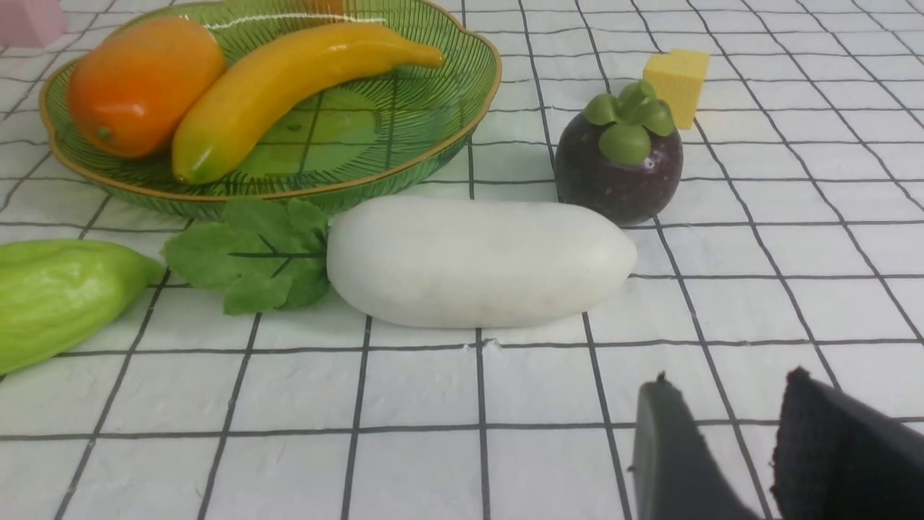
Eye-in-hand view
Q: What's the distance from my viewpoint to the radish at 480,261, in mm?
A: 261 mm
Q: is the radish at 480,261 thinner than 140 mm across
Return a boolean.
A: true
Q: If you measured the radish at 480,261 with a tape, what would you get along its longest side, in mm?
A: 200 mm
